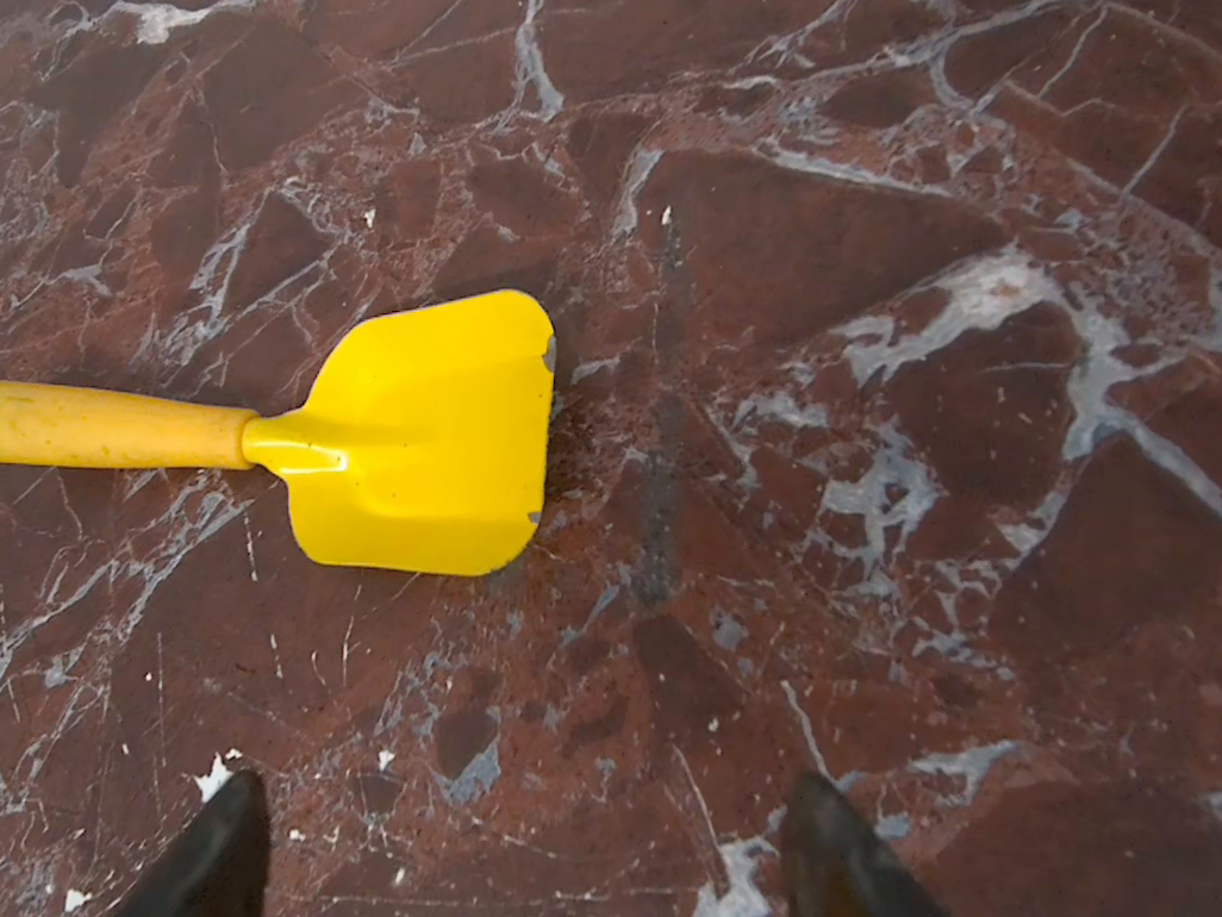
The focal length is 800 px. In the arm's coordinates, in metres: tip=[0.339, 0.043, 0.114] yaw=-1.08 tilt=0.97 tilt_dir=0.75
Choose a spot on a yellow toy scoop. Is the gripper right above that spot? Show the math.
Yellow toy scoop: at (405, 454)
Where the gripper would land: (666, 787)
Offset right in the picture: about -0.064 m
Offset up in the picture: about 0.080 m
Picture right, in the arm's axes = (cos(yaw), sin(yaw)) = (cos(-1.08), sin(-1.08)) = (0.471, -0.882)
Picture up, in the arm's axes = (-sin(yaw), cos(yaw)) = (0.882, 0.471)
Move = offset right * picture right + offset up * picture up = -0.064 * (0.471, -0.882) + 0.080 * (0.882, 0.471) = (0.040, 0.094) m
Target = tip + move = (0.339, 0.043) + (0.040, 0.094) = (0.379, 0.137) m
Distance to move = sqrt(0.040^2 + 0.094^2) = 0.102 m
Lined up (within 0.02 m)? 0.102 >= 0.02, so no
